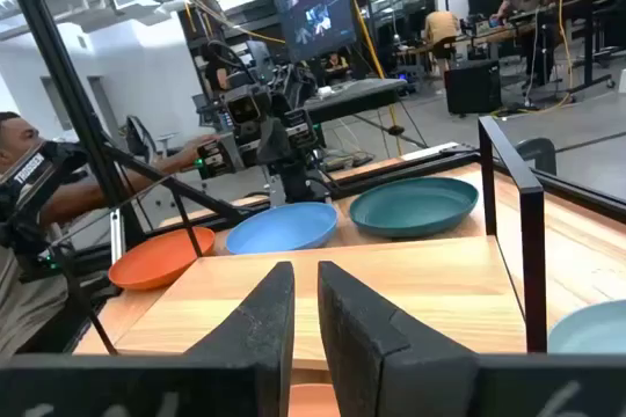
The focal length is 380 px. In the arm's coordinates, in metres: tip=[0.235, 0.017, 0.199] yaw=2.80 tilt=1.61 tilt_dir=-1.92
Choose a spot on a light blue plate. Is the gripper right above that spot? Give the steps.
Light blue plate: pixel (604, 329)
Spot straight below the gripper: below the picture
Offset right in the picture ~ 0.222 m
Offset up in the picture ~ 0.170 m
Picture right, in the arm's axes = (cos(yaw), sin(yaw)) = (cos(2.80), sin(2.80)) = (-0.942, 0.335)
Picture up, in the arm's axes = (-sin(yaw), cos(yaw)) = (-0.335, -0.942)
Move = offset right * picture right + offset up * picture up = 0.222 * (-0.942, 0.335) + 0.170 * (-0.335, -0.942) = (-0.266, -0.086) m
Goal = tip + move = (0.235, 0.017) + (-0.266, -0.086) = (-0.031, -0.069) m
Distance to move = sqrt((-0.266)**2 + (-0.086)**2) = 0.280 m
Lined up (within 0.02 m)? 0.280 >= 0.02, so no
